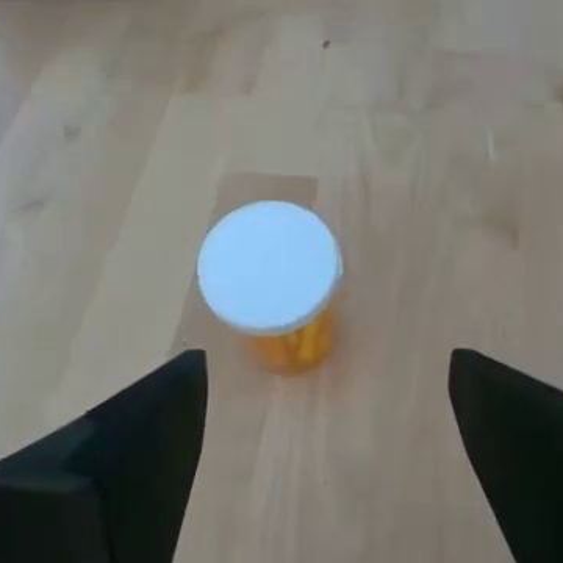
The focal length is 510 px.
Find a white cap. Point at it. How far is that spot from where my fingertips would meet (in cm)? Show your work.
Where the fingertips would meet: at (332, 375), depth ≈ 11.0 cm
White cap: at (269, 257), depth ≈ 15.9 cm
Ahead = object depth − fingertip depth = 15.9 − 11.0 = 4.9 cm
Right of the fingertips ≈ -1.5 cm
Down from the fingertips ≈ -2.8 cm
Distance = √(ahead² + right² + down²) = √(4.9² + (-1.5)² + (-2.8)²) = 5.8 cm
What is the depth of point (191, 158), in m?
0.26
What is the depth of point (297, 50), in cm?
28.7
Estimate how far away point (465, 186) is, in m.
0.23
